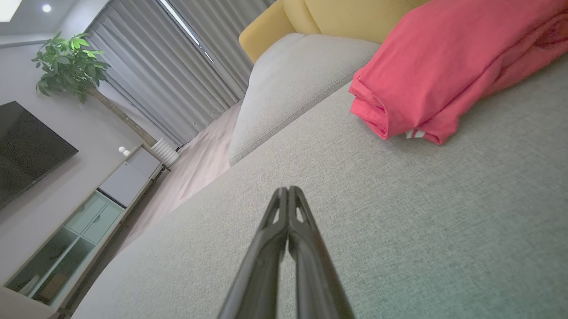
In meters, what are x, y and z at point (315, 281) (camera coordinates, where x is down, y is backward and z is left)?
(0.033, -0.058, -0.008)

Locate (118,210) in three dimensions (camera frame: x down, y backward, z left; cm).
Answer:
(49.0, -212.8, 159.2)

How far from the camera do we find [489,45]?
184mm

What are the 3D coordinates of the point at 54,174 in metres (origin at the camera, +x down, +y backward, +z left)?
(0.139, -2.132, 2.232)

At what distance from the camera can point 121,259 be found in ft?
1.628

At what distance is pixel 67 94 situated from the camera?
9.071 feet

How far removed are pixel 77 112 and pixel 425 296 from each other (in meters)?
3.746

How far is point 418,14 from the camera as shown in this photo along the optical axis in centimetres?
25.3

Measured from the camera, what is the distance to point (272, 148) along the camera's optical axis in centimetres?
39.4

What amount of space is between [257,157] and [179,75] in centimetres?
368.2

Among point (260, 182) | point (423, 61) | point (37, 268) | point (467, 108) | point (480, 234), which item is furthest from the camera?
point (37, 268)

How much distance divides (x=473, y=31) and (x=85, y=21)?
4.388m

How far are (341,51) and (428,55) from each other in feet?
1.646

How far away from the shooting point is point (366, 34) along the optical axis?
710 mm

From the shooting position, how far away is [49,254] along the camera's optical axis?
62.87 inches

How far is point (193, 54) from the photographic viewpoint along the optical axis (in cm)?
338.2

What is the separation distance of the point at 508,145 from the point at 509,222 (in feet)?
0.198

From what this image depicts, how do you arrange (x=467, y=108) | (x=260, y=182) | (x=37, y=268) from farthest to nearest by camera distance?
(x=37, y=268) → (x=260, y=182) → (x=467, y=108)

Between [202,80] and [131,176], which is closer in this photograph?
[131,176]

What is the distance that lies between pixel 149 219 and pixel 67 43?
2347 millimetres

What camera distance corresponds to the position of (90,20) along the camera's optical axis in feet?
10.002

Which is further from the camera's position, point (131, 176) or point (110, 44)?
point (110, 44)

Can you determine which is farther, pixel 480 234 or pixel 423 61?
pixel 423 61
